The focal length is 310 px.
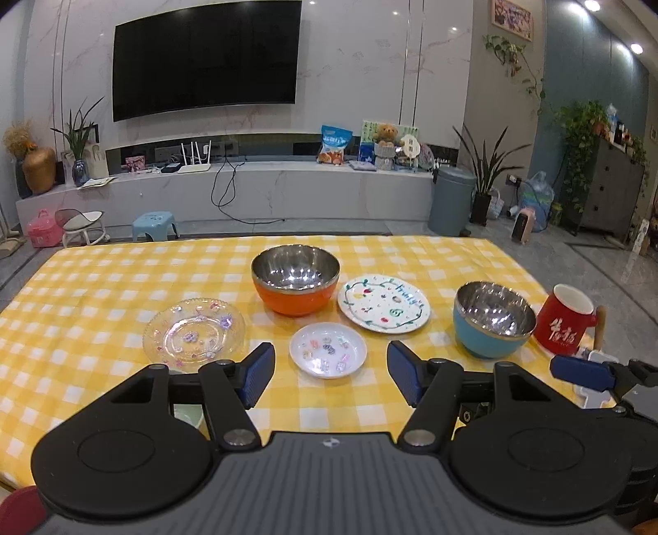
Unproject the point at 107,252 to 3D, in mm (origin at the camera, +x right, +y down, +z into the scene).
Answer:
(-510, -50, 567)

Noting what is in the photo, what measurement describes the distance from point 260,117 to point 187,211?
0.73 meters

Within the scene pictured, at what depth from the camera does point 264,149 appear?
1804 mm

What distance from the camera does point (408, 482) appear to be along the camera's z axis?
46 millimetres

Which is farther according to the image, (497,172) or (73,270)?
(497,172)

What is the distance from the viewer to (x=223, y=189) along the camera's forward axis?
1644mm

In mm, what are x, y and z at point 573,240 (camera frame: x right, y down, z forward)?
(2017, -274, 1937)

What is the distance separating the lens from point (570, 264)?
1565 millimetres

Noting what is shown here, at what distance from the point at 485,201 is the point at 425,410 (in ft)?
7.08

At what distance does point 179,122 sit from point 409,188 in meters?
1.51

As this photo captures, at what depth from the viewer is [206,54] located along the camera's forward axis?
4.376 ft

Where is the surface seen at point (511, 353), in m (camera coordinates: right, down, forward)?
(0.249, 0.109, 0.358)

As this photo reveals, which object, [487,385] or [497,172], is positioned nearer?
[487,385]

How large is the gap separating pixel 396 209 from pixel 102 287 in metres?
1.67

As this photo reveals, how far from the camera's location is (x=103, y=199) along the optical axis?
59.95 inches

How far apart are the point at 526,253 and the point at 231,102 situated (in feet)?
6.58

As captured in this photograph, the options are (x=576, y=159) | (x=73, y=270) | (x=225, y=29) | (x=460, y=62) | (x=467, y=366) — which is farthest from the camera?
(x=576, y=159)

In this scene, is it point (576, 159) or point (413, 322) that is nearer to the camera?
point (413, 322)

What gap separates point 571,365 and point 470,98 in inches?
85.31

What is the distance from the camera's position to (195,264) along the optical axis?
1.785 ft

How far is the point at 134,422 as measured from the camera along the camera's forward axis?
56 mm

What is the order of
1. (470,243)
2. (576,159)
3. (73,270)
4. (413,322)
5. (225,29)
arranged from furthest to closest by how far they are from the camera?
(576,159), (225,29), (470,243), (73,270), (413,322)

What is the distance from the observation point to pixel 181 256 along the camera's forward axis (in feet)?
1.86
